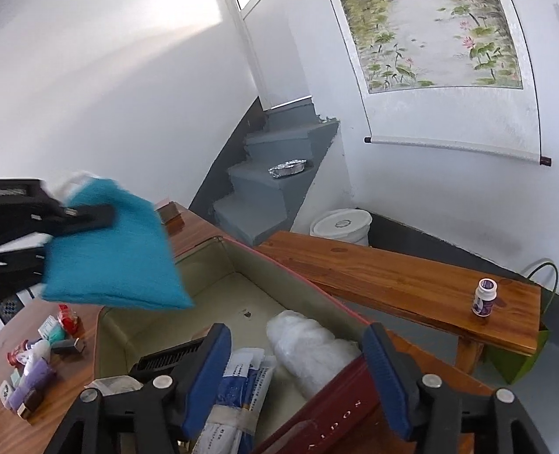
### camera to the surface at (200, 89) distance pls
Approximately 1.825m.

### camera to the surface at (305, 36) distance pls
Approximately 1.190m.

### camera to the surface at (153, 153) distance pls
Approximately 1.794m.

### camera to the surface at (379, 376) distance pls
Approximately 0.082m.

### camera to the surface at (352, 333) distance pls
Approximately 0.149m.

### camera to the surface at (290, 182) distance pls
Approximately 1.362m.

